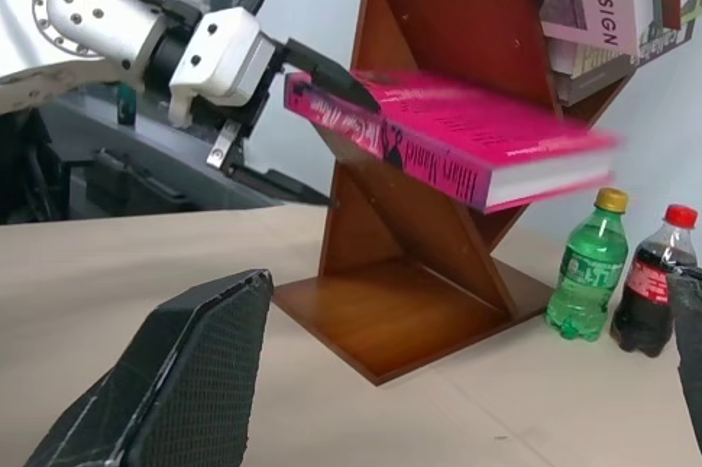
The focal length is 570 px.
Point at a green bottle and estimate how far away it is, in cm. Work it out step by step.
Location: (585, 269)
Endpoints: (567, 338), (616, 190)
Apparent size = sqrt((616 - 567)^2 + (338 - 190)^2) = 156 px
Actual size: about 15.8 cm
Distance from the camera = focal length * actual size / apparent size = 570 * 15.8 / 156 = 57.7 cm
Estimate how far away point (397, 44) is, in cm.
57.8
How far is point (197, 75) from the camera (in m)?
0.323
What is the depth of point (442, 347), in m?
0.519
